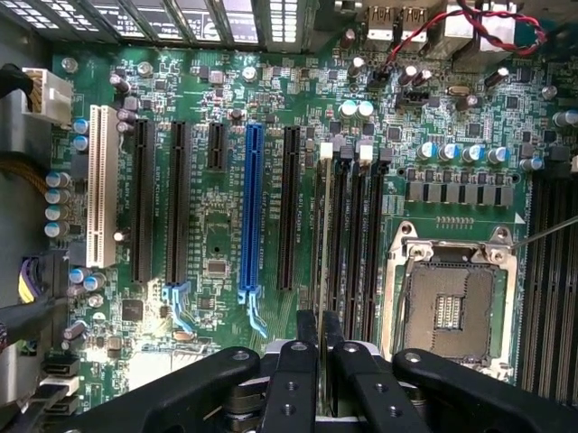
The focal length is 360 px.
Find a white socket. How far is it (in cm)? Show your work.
Pixel: (102, 185)
Opposite edges: (100, 267), (105, 105)
Apparent size = √((105 - 100)² + (267 - 105)²) = 162 px
Real size ≈ 8.3 cm
Depth = focal length · real size / apparent size = 360 · 8.3 / 162 = 18.4 cm
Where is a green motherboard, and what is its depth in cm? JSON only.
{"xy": [217, 244], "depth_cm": 20.0}
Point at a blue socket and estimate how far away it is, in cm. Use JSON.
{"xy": [251, 207], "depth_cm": 19.0}
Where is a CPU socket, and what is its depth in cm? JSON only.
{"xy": [450, 307], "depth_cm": 20.2}
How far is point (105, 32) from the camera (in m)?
0.182
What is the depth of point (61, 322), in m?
0.194
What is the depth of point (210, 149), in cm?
18.8
